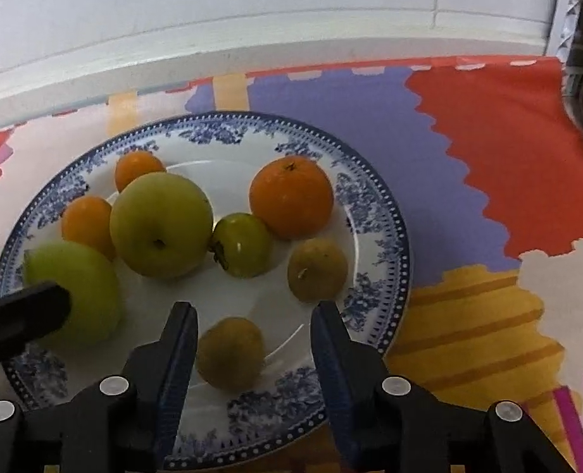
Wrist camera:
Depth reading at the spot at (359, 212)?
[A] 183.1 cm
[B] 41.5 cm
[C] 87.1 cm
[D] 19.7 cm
D

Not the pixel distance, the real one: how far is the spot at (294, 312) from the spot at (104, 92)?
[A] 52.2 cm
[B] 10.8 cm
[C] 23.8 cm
C

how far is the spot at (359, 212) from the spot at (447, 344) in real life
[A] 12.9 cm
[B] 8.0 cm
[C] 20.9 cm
B

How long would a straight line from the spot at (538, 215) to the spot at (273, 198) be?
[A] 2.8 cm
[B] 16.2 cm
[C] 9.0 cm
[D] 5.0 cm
B

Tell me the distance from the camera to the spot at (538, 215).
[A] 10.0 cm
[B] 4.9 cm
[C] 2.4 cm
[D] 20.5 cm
D

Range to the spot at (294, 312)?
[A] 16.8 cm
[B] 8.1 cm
A

